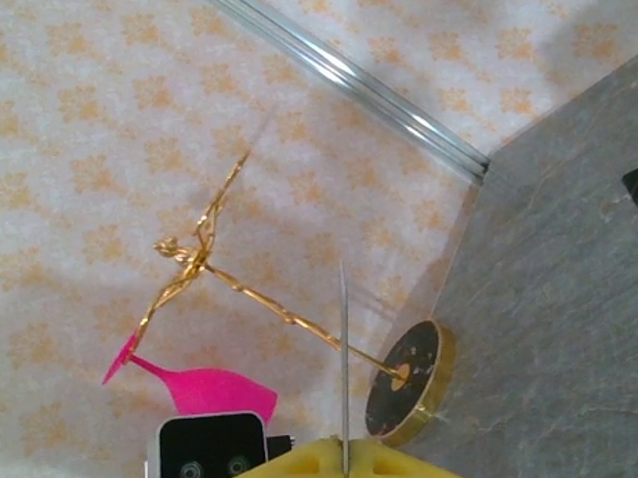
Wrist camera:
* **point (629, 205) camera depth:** 44.7 cm
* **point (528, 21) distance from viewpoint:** 63.3 cm
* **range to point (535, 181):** 63.4 cm
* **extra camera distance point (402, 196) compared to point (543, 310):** 35.9 cm
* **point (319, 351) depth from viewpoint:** 73.2 cm
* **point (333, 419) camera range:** 71.3 cm
